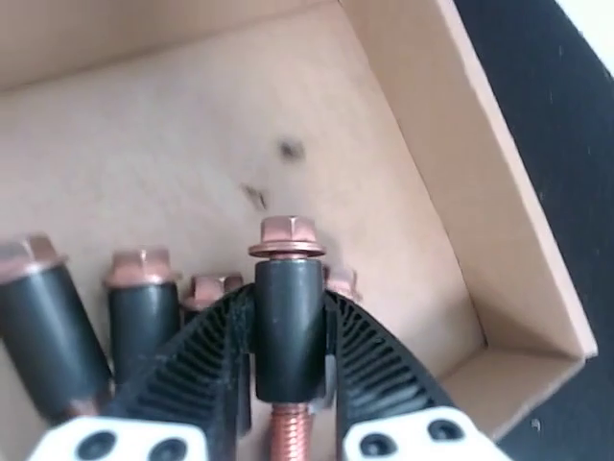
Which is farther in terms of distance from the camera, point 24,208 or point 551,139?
point 551,139

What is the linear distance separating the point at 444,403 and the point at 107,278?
0.311 feet

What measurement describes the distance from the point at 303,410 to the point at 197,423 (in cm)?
3.7

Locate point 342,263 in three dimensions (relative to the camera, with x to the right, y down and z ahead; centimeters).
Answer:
(1.4, 1.5, 15.8)

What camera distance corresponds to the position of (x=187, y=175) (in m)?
0.147

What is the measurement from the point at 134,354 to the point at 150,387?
38 mm

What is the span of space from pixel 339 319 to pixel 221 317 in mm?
29

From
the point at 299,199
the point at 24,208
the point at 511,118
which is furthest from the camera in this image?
the point at 511,118

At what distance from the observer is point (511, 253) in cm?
16.2

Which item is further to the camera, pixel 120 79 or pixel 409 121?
pixel 409 121

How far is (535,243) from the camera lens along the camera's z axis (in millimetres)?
152

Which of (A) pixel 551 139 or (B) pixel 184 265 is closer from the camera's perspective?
(B) pixel 184 265

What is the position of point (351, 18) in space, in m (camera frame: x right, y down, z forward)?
(0.020, -0.084, 0.180)

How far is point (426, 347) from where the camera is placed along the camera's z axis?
168 mm

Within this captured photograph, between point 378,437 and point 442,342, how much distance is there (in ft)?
0.339

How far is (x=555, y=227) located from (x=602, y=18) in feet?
0.401

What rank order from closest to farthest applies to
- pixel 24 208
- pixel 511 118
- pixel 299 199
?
pixel 24 208 → pixel 299 199 → pixel 511 118

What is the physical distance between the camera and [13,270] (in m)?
0.113

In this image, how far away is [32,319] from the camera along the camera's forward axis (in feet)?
0.368

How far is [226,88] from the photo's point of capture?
0.513ft

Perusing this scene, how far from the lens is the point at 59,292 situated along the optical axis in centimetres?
11.7

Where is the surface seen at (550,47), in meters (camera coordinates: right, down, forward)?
(0.126, -0.089, 0.222)

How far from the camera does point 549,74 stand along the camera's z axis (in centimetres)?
21.9
